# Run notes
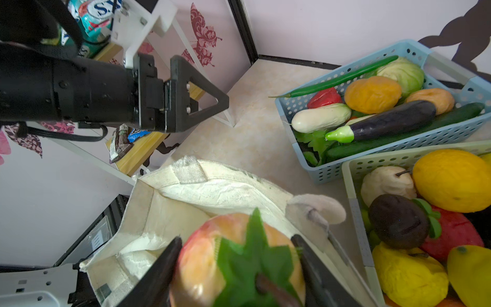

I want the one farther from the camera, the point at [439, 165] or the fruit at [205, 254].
the point at [439, 165]
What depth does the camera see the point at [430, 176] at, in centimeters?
23.6cm
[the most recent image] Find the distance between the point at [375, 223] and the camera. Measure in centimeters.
23.9cm
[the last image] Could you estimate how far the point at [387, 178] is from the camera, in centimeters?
26.4cm
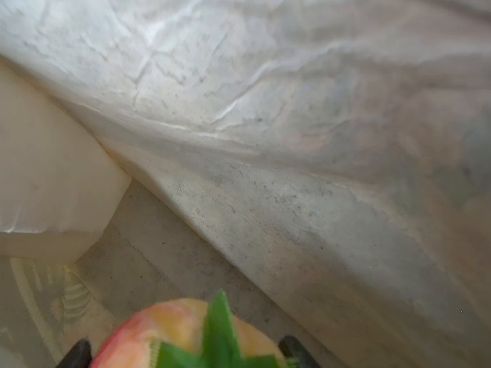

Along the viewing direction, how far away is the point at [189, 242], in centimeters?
24.9cm
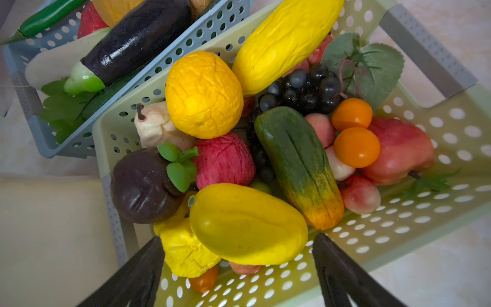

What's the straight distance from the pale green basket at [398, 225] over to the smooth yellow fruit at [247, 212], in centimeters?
11.3cm
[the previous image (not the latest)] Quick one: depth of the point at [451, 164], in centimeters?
7.9cm
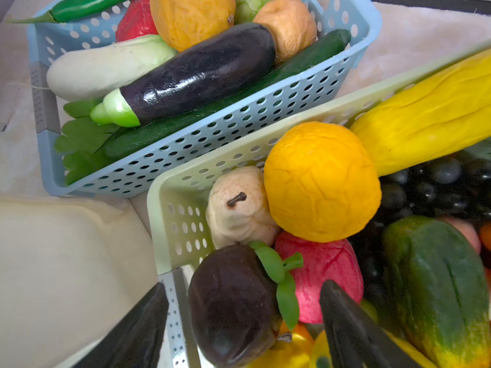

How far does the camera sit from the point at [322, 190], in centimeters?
10.8cm
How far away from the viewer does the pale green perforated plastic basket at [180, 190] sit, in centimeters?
17.2cm
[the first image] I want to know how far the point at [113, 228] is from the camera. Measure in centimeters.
53.2cm
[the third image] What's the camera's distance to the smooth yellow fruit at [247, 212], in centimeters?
11.2cm
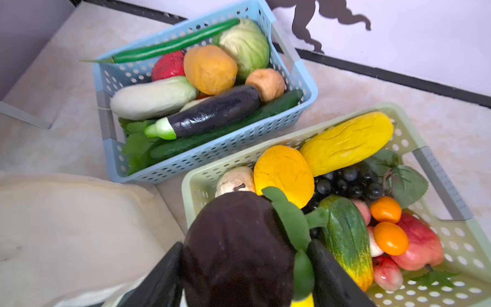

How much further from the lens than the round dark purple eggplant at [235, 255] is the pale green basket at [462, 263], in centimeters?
14.1cm
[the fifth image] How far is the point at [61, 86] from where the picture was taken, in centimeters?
39.1cm
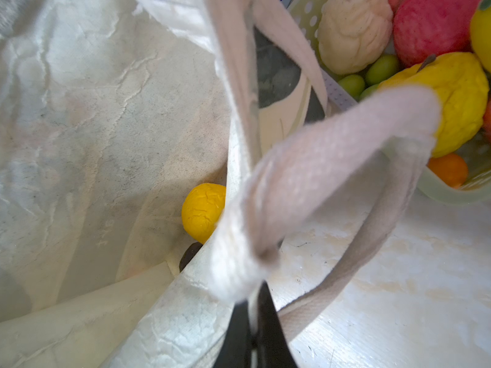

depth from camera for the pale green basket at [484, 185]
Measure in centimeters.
13.9cm
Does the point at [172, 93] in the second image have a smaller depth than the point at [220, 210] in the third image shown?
yes
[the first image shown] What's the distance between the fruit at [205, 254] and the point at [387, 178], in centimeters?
29.3cm
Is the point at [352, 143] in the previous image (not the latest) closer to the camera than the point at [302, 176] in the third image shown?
no
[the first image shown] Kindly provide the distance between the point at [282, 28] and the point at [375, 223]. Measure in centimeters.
58.6cm
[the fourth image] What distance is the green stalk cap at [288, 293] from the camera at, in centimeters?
11.7cm
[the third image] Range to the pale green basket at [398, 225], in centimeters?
12.5cm
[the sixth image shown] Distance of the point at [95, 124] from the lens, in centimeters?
16.9cm
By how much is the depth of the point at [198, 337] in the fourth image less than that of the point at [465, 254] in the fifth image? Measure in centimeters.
9.8cm
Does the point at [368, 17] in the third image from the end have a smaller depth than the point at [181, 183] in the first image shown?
yes
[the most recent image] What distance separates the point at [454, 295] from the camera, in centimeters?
16.2cm
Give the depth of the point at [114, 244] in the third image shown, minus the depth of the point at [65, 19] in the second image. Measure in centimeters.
7.7cm
